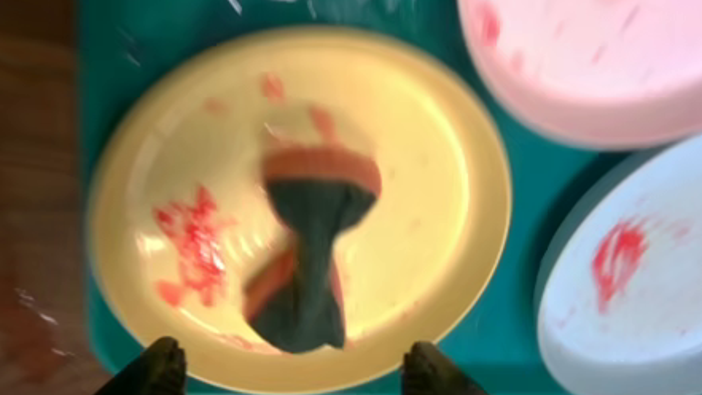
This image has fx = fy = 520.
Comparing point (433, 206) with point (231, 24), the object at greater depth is point (433, 206).
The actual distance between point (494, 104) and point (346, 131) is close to 70 millimetres.
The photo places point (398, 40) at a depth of 219 millimetres.
